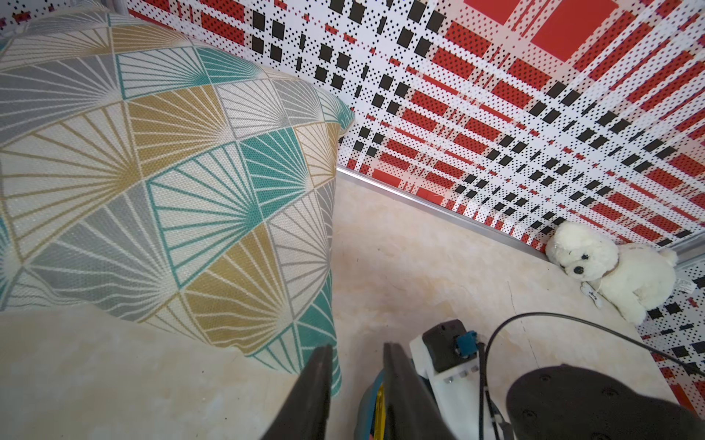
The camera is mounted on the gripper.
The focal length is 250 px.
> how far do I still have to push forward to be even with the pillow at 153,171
Around 107 millimetres forward.
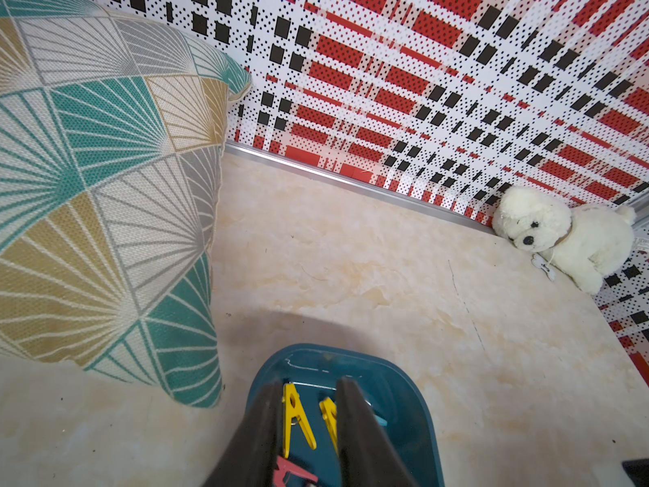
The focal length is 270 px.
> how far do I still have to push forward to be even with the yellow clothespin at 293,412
Around 101 millimetres forward.
